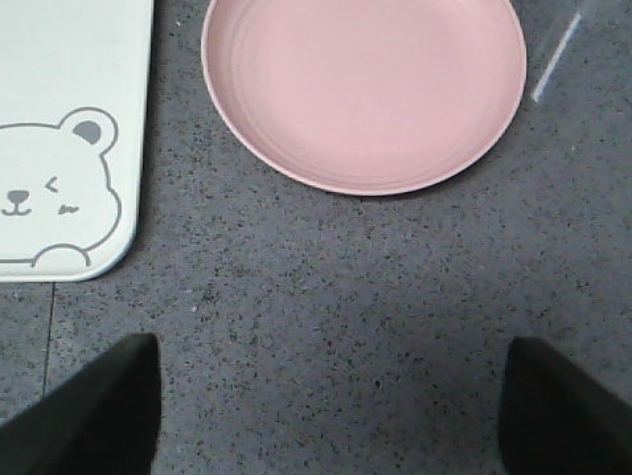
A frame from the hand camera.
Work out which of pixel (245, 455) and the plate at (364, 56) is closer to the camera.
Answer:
pixel (245, 455)
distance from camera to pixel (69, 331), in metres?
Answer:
0.363
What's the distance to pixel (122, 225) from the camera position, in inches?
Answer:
14.8
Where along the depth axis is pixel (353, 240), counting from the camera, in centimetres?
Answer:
38.2
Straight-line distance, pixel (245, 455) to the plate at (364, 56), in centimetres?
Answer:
25.0
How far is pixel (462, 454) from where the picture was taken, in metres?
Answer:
0.346
